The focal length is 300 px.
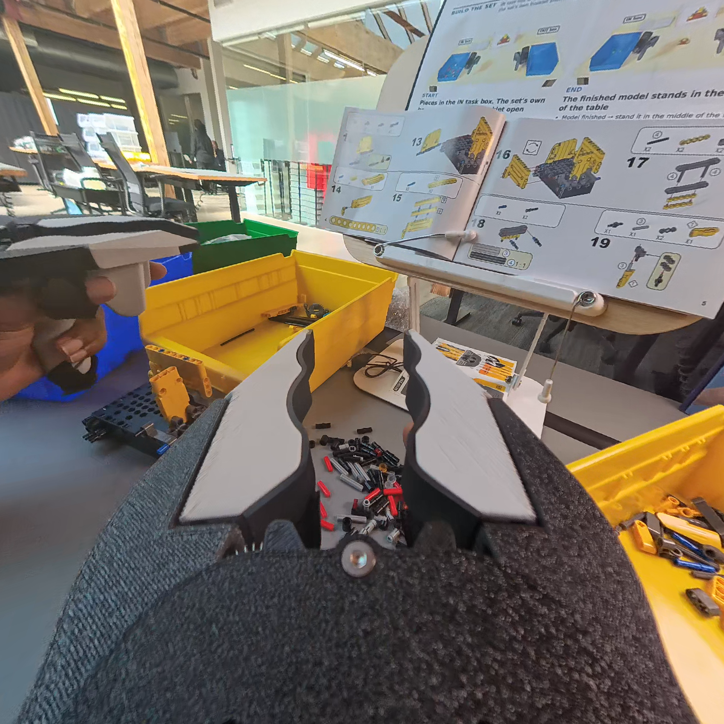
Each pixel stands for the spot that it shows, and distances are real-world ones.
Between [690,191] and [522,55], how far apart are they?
0.597ft

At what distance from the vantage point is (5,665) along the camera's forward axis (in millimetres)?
163

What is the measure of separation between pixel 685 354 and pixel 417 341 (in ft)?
5.980

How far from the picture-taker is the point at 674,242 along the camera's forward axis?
21.3cm

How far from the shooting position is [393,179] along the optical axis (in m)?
0.314

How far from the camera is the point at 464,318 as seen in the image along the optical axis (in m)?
2.322

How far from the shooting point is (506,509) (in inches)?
2.48

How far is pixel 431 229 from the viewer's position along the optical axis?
0.938 feet

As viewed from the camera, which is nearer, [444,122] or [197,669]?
[197,669]

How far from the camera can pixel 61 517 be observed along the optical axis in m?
0.229

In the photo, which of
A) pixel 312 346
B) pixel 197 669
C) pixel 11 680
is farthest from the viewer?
pixel 11 680

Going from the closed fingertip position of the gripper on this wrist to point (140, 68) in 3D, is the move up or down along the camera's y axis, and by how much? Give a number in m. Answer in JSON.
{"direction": "up", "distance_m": 3.740}

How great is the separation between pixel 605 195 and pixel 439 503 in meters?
0.285

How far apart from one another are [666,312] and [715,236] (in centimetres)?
5.3

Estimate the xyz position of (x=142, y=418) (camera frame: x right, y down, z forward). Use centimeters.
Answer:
(-20.6, 5.3, 28.6)

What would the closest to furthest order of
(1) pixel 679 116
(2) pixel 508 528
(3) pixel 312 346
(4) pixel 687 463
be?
1. (2) pixel 508 528
2. (3) pixel 312 346
3. (1) pixel 679 116
4. (4) pixel 687 463

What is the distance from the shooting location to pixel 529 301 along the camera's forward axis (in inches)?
10.39

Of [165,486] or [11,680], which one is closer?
[165,486]

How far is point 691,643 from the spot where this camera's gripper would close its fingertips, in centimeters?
27.7

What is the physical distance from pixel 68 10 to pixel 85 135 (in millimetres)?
2605

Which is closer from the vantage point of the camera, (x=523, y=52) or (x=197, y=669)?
(x=197, y=669)

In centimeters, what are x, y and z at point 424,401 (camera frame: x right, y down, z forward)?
(2.0, 1.3, 9.6)

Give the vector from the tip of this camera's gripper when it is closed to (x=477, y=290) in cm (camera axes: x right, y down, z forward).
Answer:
(11.1, -5.4, 13.7)

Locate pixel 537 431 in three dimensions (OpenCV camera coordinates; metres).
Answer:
(0.195, 0.077, 0.337)

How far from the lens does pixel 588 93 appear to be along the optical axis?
9.55 inches

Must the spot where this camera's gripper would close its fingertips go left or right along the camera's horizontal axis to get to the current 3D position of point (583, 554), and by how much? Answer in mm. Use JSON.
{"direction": "right", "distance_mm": 41}

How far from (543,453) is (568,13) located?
37.7 cm
